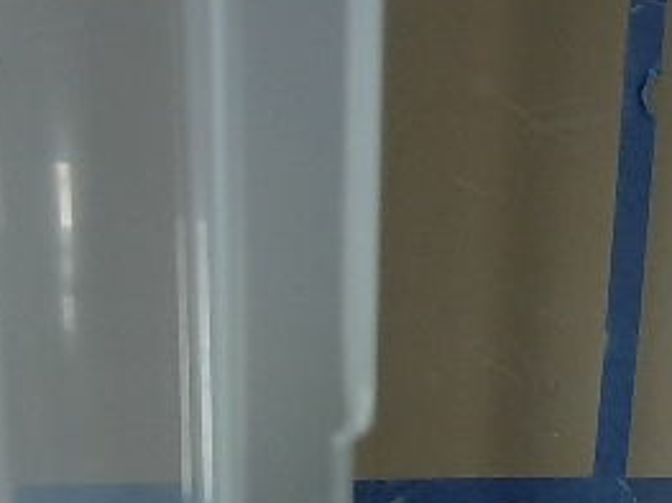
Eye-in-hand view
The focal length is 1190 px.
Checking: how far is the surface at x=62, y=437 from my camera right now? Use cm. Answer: 32.0 cm
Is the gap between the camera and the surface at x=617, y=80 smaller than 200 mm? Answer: no
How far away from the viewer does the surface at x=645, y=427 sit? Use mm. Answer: 331 mm
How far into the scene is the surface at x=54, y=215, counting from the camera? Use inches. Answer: 12.2 in
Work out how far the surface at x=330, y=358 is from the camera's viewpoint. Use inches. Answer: 12.7 in
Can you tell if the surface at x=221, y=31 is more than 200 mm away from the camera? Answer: yes
